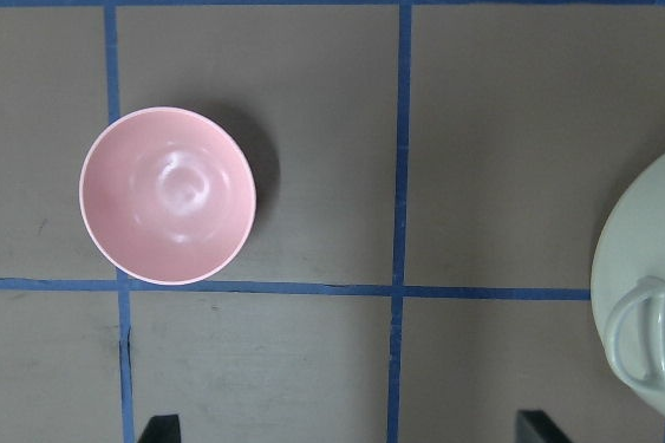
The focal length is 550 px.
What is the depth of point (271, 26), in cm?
44.4
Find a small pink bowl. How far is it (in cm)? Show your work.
Position in the image: (168, 189)
Opposite edges: (79, 196), (255, 196)
Size in the image = 255 − 79 = 176 px
True size ≈ 13.6 cm
Depth = focal length × true size ÷ size in the image = 550 × 13.6 ÷ 176 = 42.5 cm
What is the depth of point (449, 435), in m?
0.486
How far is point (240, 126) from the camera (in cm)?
45.8
